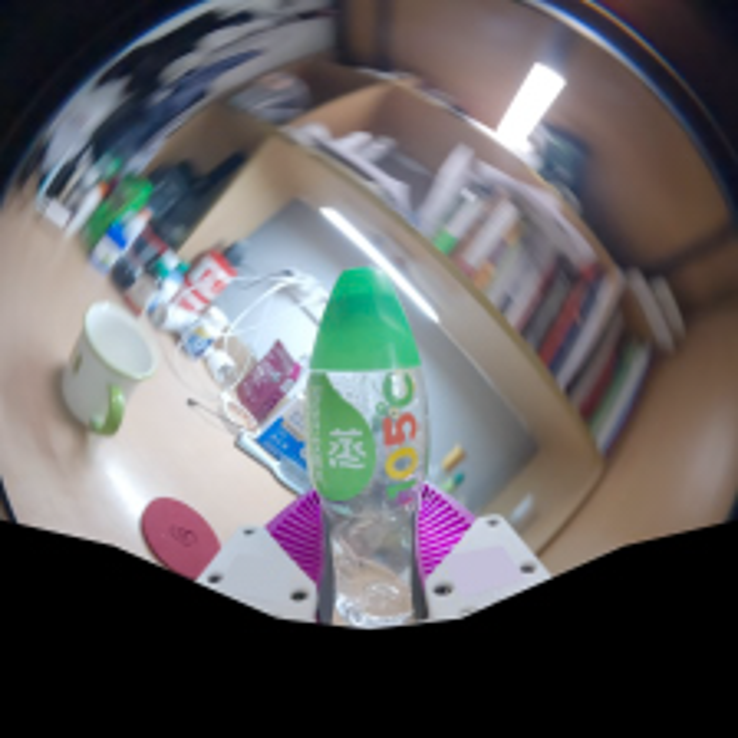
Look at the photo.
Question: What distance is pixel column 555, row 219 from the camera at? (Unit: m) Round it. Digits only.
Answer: 0.43

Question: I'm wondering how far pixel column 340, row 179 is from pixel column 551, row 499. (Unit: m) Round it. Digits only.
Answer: 0.76

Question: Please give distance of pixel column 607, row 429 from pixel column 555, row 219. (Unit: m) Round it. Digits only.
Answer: 0.44

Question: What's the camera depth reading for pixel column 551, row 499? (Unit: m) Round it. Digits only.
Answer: 0.48

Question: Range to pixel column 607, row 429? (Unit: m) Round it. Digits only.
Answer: 0.42

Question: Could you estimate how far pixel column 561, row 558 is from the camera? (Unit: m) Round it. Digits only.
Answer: 0.34

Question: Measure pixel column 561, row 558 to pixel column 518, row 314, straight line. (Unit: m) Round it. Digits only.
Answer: 0.47

